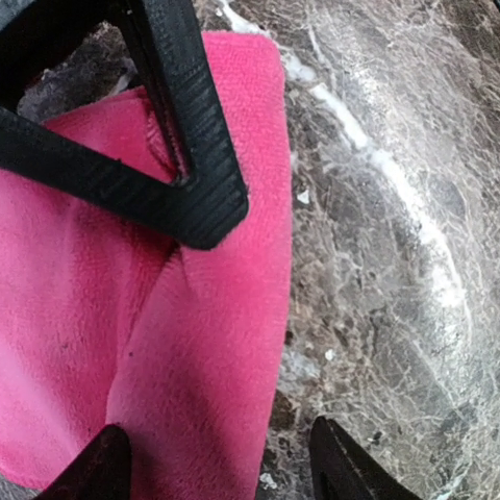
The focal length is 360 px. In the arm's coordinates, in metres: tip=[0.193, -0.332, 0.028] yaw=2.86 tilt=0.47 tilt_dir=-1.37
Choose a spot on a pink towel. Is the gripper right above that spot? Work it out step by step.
Pink towel: at (49, 320)
Going straight down, the gripper lands at: (221, 440)
Offset right in the picture ≈ -0.053 m
Offset up in the picture ≈ 0.033 m
Picture right, in the arm's axes = (cos(yaw), sin(yaw)) = (cos(2.86), sin(2.86)) = (-0.961, 0.278)
Picture up, in the arm's axes = (-sin(yaw), cos(yaw)) = (-0.278, -0.961)
Move = offset right × picture right + offset up × picture up = -0.053 × (-0.961, 0.278) + 0.033 × (-0.278, -0.961) = (0.042, -0.046) m
Goal = tip + move = (0.193, -0.332) + (0.042, -0.046) = (0.235, -0.378) m
Length of the move = √(0.042² + (-0.046)²) = 0.062 m
Lined up (within 0.02 m)? 0.062 ≥ 0.02, so no
